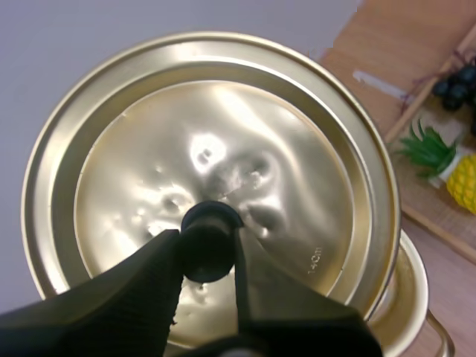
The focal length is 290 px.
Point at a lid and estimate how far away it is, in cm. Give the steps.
Position in the image: (192, 118)
Edges: (31, 157), (395, 182)
Size in the image = sqrt((395 - 31)^2 + (182 - 157)^2) = 365 px
True size ≈ 17.8 cm
Depth = focal length * true size / size in the image = 290 * 17.8 / 365 = 14.1 cm
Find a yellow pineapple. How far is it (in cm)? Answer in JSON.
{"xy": [443, 165], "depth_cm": 30.0}
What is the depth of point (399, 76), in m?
0.39
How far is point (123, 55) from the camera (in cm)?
13.9
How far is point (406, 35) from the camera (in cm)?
39.4
